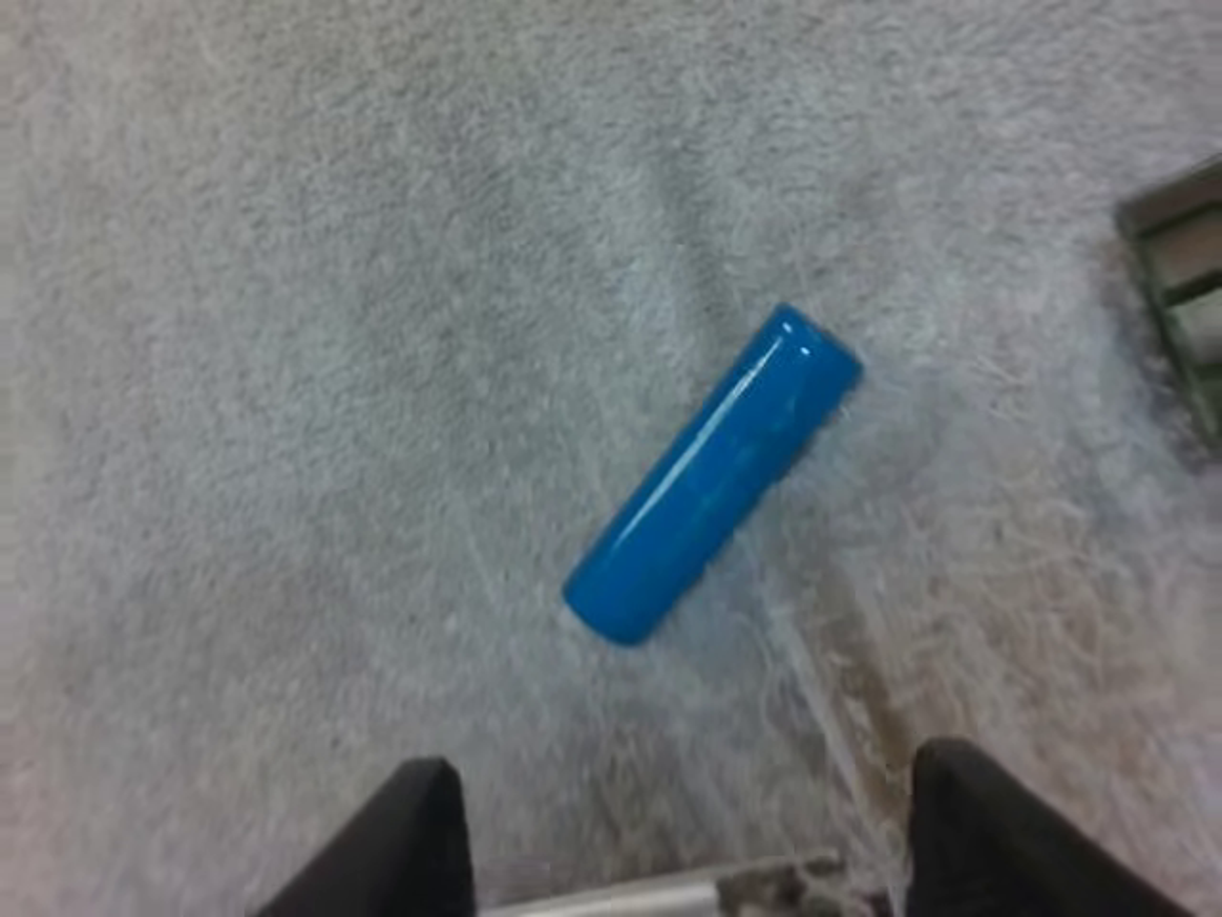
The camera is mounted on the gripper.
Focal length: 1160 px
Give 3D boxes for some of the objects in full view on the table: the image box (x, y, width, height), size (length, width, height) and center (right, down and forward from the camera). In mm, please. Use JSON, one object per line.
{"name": "blue cylinder", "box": [563, 304, 298, 340], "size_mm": [63, 17, 18], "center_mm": [18, 5, 201]}

